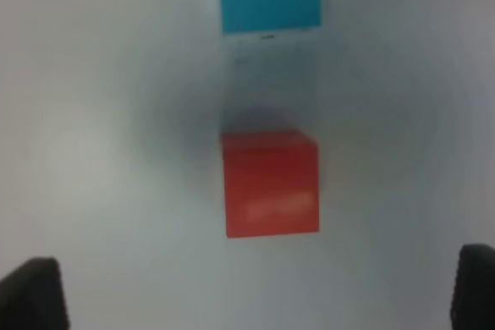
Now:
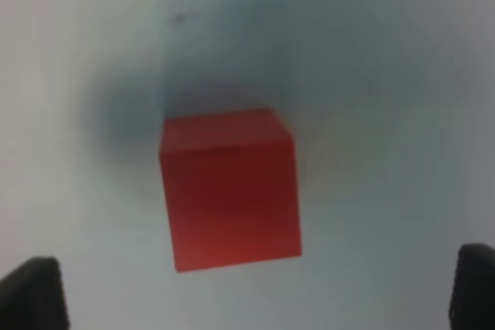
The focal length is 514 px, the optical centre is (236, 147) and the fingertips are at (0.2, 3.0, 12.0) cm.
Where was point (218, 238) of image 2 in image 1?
[259, 213]
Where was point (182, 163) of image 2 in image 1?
[239, 158]
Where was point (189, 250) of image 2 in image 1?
[238, 221]
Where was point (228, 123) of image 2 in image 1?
[268, 137]
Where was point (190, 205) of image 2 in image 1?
[242, 187]
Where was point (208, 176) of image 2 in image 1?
[256, 167]
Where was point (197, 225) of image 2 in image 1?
[245, 202]
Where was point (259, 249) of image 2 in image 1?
[288, 224]
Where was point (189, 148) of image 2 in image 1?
[244, 147]
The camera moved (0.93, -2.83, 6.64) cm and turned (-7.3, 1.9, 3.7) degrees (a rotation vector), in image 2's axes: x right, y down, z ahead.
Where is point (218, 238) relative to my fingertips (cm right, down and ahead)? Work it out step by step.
In image 1: (259, 213)
Lens distortion: small
Without the rotation = (259, 213) rotated by (7.3, -1.9, -3.7) degrees = (244, 146)
Disparity in y = 146 - 238 = -92 px
Pixels from centre = 146 - 147 = -1 px
Depth = (focal length * move down - pixels from centre * move ahead) / disparity = (514 * (-2.83) - (-1) * 6.64) / (-92) = (-1454.62 - (-6.64)) / (-92) = -1447.98 / (-92) = 15.7 cm
Right of the camera = (x - centre x) * depth / focal length = (218 - 236) * 15.7 / 514 = -0.5 cm
Down from the camera = (y - centre y) * depth / focal length = (238 - 147) * 15.7 / 514 = 2.8 cm
From the fingertips = (right, down, depth) - fingertips = (-0.5, 2.8, 15.7) - (0.2, 3.0, 12.0) = (-0.7, -0.2, 3.7) cm
Between the fingers? no
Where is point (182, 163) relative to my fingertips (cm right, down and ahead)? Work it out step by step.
In image 1: (239, 158)
Lens distortion: small
Without the rotation = (239, 158) rotated by (7.3, -1.9, -3.7) degrees = (220, 93)
Disparity in y = 93 - 163 = -70 px
Pixels from centre = 93 - 147 = -54 px
Depth = (focal length * move down - pixels from centre * move ahead) / disparity = (514 * (-2.83) - (-54) * 6.64) / (-70) = (-1454.62 - (-358.56)) / (-70) = -1096.06 / (-70) = 15.7 cm
Right of the camera = (x - centre x) * depth / focal length = (182 - 236) * 15.7 / 514 = -1.6 cm
Down from the camera = (y - centre y) * depth / focal length = (163 - 147) * 15.7 / 514 = 0.5 cm
From the fingertips = (right, down, depth) - fingertips = (-1.6, 0.5, 15.7) - (0.2, 3.0, 12.0) = (-1.8, -2.5, 3.7) cm
Between the fingers? no
